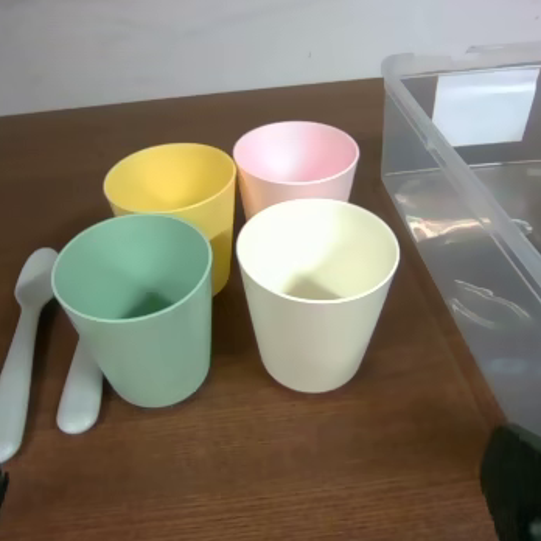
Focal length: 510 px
Can u tell how long the cup at <132, 266> is
Give it in cm.
9.8 centimeters
